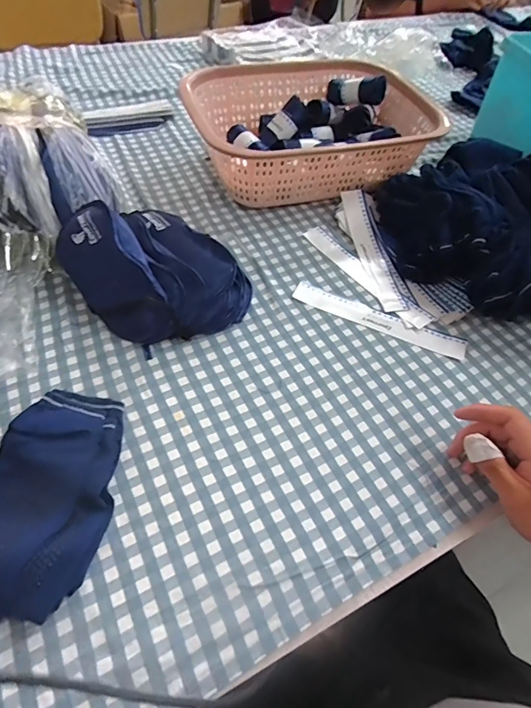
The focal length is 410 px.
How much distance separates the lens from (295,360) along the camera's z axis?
1.530 feet

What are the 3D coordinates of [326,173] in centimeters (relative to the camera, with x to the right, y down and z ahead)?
(8.7, -26.1, 58.5)

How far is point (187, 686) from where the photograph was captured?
0.960 ft

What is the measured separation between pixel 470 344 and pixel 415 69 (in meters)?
0.674

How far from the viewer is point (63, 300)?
490 millimetres

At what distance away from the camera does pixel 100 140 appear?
0.693 m

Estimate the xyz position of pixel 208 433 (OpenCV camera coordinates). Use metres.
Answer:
(-0.057, 0.080, 0.407)

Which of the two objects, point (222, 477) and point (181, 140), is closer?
point (222, 477)

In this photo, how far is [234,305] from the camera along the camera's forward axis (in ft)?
1.539

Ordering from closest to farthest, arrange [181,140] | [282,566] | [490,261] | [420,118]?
[282,566] < [490,261] < [420,118] < [181,140]

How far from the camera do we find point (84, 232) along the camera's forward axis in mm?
455

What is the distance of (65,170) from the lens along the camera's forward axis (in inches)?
18.96

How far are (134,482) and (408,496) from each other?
257mm

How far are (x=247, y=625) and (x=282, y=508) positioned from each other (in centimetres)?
9.4

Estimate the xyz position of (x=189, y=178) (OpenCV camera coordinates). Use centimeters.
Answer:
(-12.3, -28.3, 65.5)

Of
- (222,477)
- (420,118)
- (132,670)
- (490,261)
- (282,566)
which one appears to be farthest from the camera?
(420,118)

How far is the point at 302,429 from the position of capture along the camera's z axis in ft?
1.367

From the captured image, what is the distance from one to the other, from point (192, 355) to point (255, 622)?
0.263 metres

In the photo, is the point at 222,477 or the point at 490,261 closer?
the point at 222,477

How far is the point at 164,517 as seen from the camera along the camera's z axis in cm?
35.8

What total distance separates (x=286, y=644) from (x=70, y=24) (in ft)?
5.298

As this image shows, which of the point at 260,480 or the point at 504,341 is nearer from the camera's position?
the point at 260,480

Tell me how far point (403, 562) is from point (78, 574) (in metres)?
0.267
